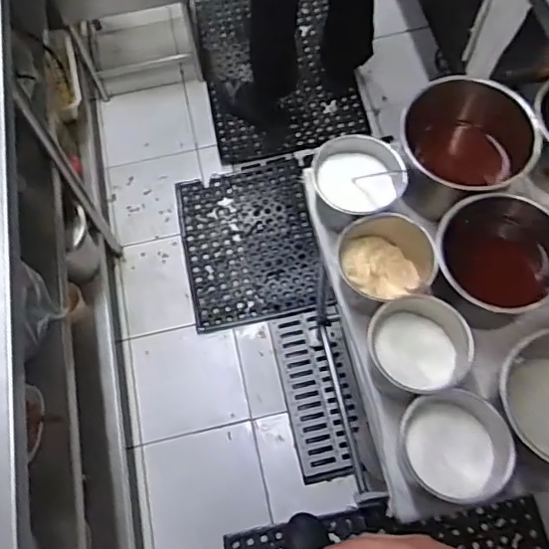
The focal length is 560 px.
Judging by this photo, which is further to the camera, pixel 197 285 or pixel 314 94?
pixel 314 94

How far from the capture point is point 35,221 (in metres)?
1.117

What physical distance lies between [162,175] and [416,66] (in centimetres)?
95.2

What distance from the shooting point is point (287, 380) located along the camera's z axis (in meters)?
1.547

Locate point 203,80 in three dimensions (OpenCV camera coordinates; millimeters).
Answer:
(-254, -694, 2007)

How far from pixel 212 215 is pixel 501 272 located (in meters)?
1.133

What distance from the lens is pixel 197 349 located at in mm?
1597

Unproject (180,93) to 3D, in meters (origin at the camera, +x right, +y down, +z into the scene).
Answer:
(-0.334, -0.641, 1.994)

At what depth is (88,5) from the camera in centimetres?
208.5

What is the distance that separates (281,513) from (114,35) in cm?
183.0

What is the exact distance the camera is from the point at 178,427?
149.4 cm

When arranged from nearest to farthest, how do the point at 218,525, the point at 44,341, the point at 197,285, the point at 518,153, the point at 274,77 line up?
the point at 518,153, the point at 44,341, the point at 218,525, the point at 197,285, the point at 274,77

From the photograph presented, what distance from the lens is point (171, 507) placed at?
4.665ft

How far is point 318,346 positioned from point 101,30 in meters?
1.496

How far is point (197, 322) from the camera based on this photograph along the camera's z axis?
1623 mm

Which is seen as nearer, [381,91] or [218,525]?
[218,525]

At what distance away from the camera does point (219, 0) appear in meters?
2.123

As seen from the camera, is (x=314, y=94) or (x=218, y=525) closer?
(x=218, y=525)

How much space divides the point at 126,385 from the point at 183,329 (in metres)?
0.218

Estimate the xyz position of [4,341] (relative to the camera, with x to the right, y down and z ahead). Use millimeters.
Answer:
(-345, 86, 717)

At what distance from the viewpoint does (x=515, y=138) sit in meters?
0.767

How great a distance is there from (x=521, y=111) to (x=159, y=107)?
1.491 meters

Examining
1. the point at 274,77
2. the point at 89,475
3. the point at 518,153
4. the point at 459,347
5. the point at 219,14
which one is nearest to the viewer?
the point at 459,347
